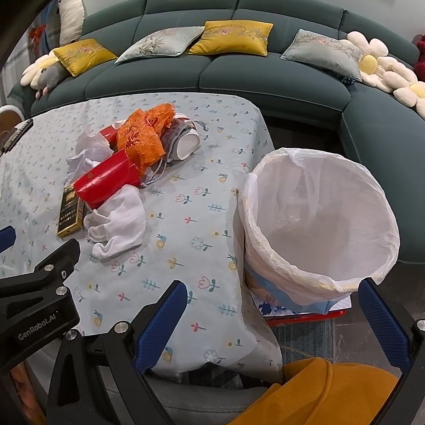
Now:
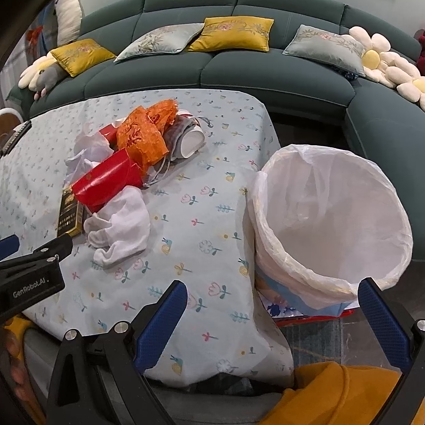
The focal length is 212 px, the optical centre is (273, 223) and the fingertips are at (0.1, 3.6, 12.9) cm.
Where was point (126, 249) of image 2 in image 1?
[123, 244]
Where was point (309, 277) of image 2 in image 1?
[292, 272]
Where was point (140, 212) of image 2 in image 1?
[137, 209]
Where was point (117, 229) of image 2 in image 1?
[115, 225]
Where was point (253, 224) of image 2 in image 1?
[242, 222]
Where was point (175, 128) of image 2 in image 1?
[172, 131]
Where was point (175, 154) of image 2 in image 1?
[172, 156]
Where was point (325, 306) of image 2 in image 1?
[311, 303]
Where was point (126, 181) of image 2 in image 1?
[125, 180]
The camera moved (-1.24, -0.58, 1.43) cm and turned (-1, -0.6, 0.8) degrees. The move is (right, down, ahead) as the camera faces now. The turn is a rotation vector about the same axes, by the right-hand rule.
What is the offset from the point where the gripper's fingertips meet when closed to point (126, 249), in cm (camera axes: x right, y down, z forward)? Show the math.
In image 1: (123, 244)
Lens distortion: too large to triangulate
Estimated depth ≈ 20.1 cm
Right of the camera ≈ -17.1 cm
Down from the camera ≈ 3.0 cm
Offset = (right, down, depth) − fingertips = (-17.1, 3.0, 20.1) − (0.1, 3.6, 12.9) = (-17.2, -0.6, 7.2) cm
Between the fingers? no
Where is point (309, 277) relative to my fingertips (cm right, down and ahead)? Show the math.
In image 1: (292, 272)
Lens distortion: small
Corrected for the turn = (292, 272) rotated by (1, 0.6, -0.8) degrees = (295, 268)
Shift in x = 295 − 309 = -14 px
Pixels from centre = 295 − 273 = 22 px
Depth = (focal length × move right − pixels from centre × move ahead) ÷ shift = (212 × (-1.24) − 22 × 1.43) ÷ (-14) = (-262.88 − 31.46) ÷ (-14) = -294.34 ÷ (-14) = 21.0 cm
Right of the camera ≈ 3.6 cm
Down from the camera ≈ 5.5 cm
Offset = (right, down, depth) − fingertips = (3.6, 5.5, 21.0) − (0.1, 3.6, 12.9) = (3.5, 1.9, 8.1) cm
Between the fingers? no
